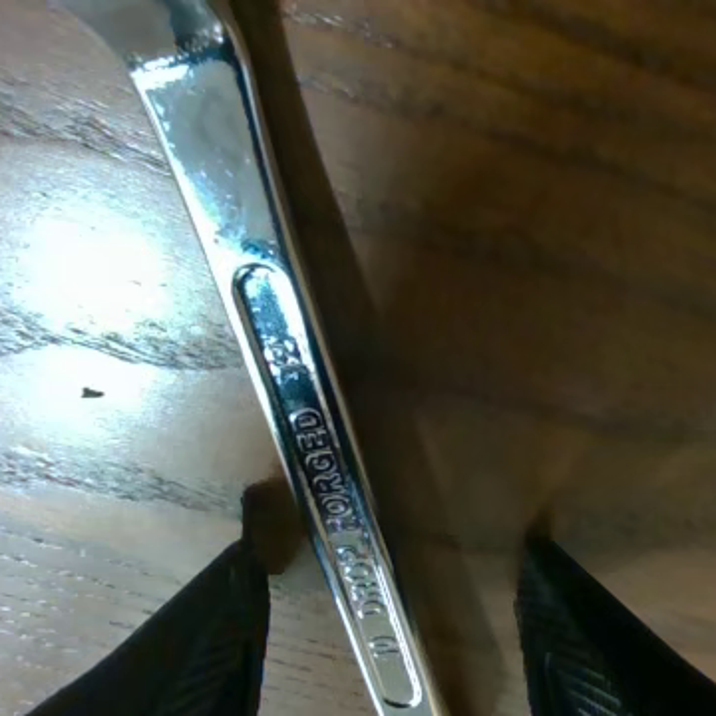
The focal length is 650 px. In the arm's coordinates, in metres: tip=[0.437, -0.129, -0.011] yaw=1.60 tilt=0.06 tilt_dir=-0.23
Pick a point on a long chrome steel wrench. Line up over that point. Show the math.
Long chrome steel wrench: at (307, 438)
Going straight down, the gripper lands at: (388, 592)
Gap right in the picture ≈ -0.011 m
Gap up in the picture ≈ 0.026 m
Picture right, in the arm's axes = (cos(yaw), sin(yaw)) = (cos(1.60), sin(1.60)) = (-0.029, 1.000)
Picture up, in the arm's axes = (-sin(yaw), cos(yaw)) = (-1.000, -0.029)
Move = gap right × picture right + gap up × picture up = -0.011 × (-0.029, 1.000) + 0.026 × (-1.000, -0.029) = (-0.026, -0.012) m
Goal = tip + move = (0.437, -0.129) + (-0.026, -0.012) = (0.411, -0.141) m
Length of the move = √((-0.026)² + (-0.012)²) = 0.029 m
Lined up to begin with (within 0.02 m)? 0.029 ≥ 0.02, so no
